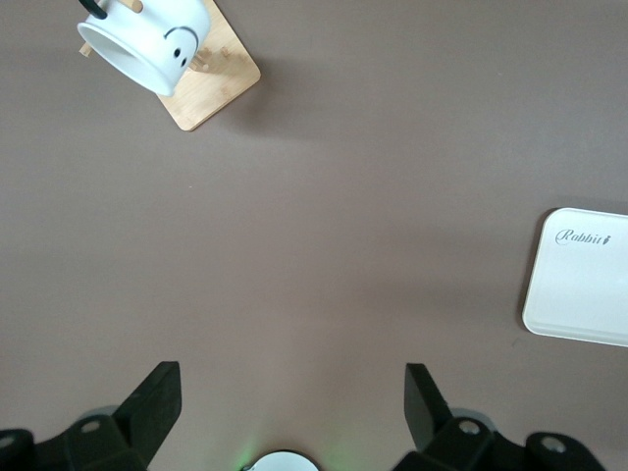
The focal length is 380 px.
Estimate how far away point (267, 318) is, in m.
0.677
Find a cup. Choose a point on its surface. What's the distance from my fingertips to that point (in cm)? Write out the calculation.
Where the fingertips would meet: at (293, 383), depth ≈ 16.4 cm
Cup: at (151, 44), depth ≈ 33.8 cm
Ahead = object depth - fingertip depth = 33.8 - 16.4 = 17.4 cm
Right of the fingertips ≈ -13.8 cm
Down from the fingertips ≈ -23.7 cm
Straight-line distance = √(ahead² + right² + down²) = √(17.4² + (-13.8)² + (-23.7)²) = 32.5 cm
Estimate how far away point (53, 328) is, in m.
0.699
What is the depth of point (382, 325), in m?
0.670
